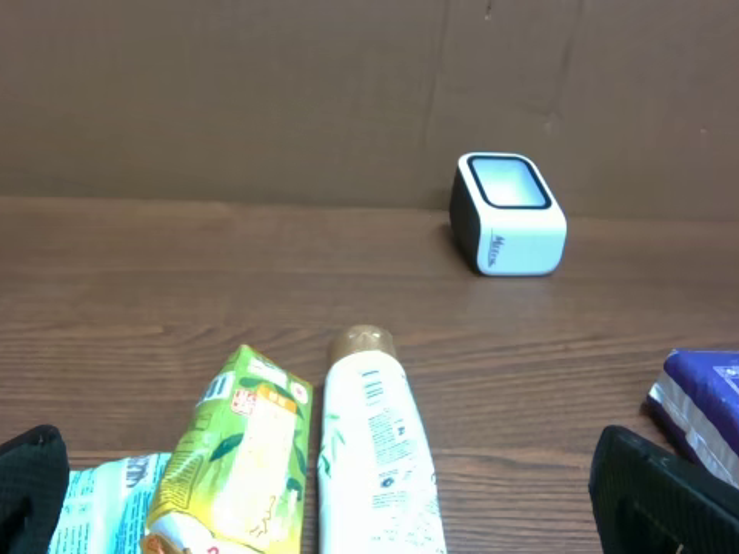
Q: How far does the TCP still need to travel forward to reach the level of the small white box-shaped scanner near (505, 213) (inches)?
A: roughly 15.3 in
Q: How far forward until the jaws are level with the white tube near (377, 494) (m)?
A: roughly 0.096 m
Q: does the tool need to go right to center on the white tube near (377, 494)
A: yes
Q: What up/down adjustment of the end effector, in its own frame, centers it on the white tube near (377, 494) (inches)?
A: down: 4.9 in
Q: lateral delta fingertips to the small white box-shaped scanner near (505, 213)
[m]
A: right: 0.178 m
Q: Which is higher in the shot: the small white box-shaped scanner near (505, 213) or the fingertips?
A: the small white box-shaped scanner near (505, 213)
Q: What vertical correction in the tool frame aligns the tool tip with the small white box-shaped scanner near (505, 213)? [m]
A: down: 0.083 m
